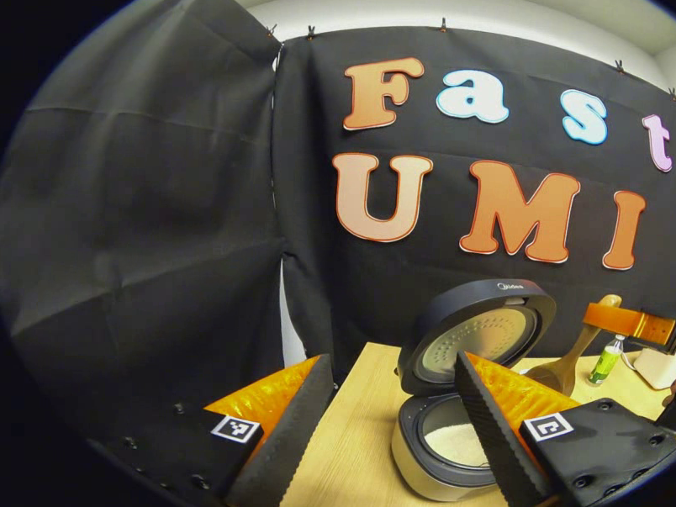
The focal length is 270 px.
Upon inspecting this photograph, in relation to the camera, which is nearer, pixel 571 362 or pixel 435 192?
pixel 571 362

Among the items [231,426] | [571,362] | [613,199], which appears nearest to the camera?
[231,426]

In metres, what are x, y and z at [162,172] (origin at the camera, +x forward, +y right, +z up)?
(0.518, -0.431, 0.207)

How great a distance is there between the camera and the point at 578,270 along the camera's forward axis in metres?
0.603

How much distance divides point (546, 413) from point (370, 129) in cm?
90.0

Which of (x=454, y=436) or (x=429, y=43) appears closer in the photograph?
(x=454, y=436)

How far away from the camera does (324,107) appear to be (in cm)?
83.3

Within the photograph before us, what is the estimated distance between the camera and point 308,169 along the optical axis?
0.928 meters

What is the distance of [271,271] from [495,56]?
1205 millimetres

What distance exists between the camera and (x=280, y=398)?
0.104 m

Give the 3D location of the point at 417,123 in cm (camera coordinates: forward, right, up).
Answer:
(72.6, 23.3, 46.8)

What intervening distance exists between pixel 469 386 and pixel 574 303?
0.884 meters

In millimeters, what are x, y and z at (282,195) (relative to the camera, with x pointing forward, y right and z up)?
(953, -207, 237)

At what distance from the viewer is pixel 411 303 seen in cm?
86.4

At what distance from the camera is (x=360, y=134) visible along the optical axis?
80.7cm

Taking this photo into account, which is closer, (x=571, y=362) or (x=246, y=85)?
(x=571, y=362)

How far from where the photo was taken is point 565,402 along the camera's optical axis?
6.2cm

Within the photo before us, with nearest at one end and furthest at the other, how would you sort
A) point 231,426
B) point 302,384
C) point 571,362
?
point 231,426
point 302,384
point 571,362

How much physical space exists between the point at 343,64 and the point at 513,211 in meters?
0.848

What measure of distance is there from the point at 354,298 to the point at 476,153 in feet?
2.317

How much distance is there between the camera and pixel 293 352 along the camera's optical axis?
1122 millimetres

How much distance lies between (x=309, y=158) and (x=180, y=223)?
0.535m

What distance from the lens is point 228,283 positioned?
2.466 ft
